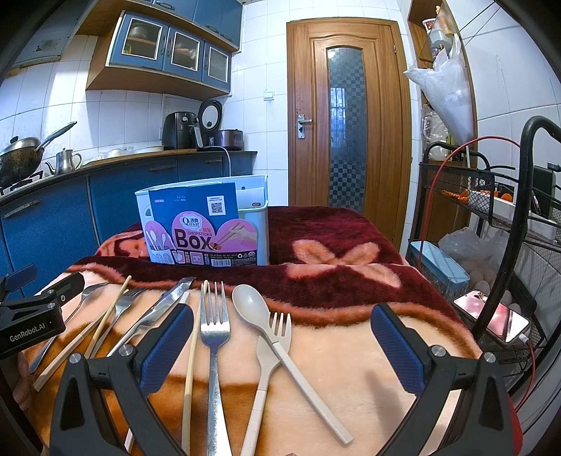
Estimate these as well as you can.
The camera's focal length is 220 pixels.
the spot at pixel 341,331 observed depth:
16 centimetres.
viewer distance to the spot at pixel 329,88:
116 centimetres.
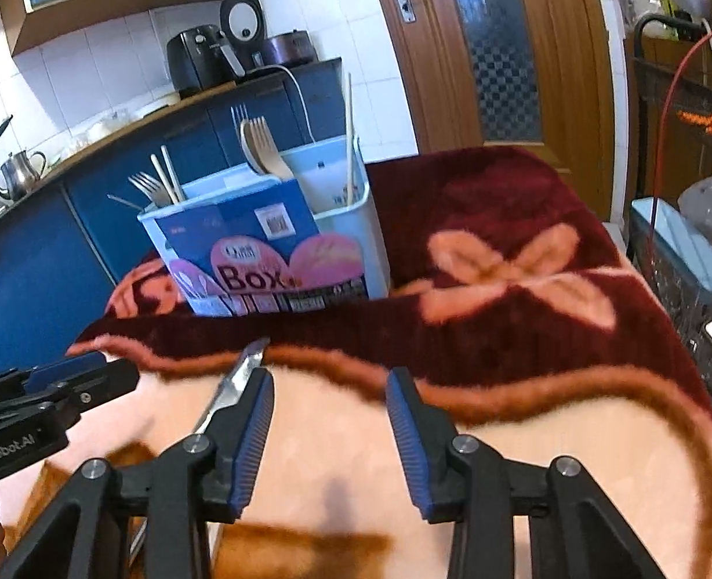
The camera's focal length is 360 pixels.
the spot at pixel 281,97 observed depth:
109 centimetres.
viewer distance to the spot at pixel 278,131:
111 centimetres.
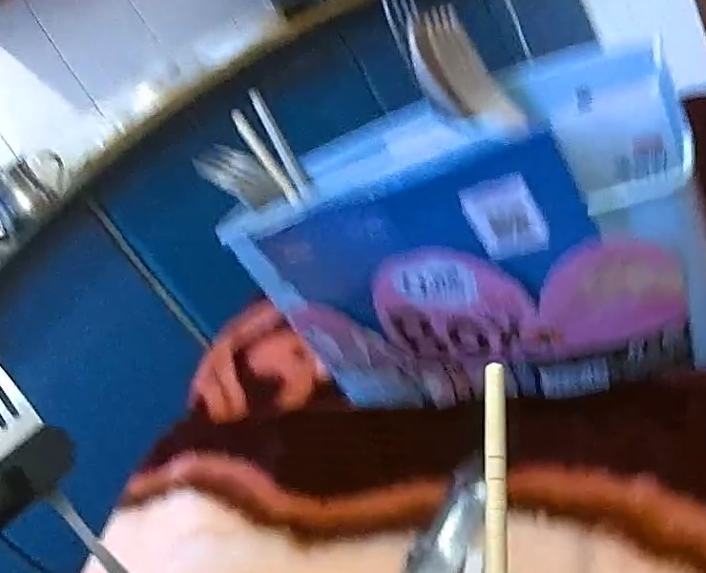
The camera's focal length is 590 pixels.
the spot at pixel 308,294 observed depth:
24 centimetres.
viewer distance to the spot at pixel 148,562:
29 centimetres.
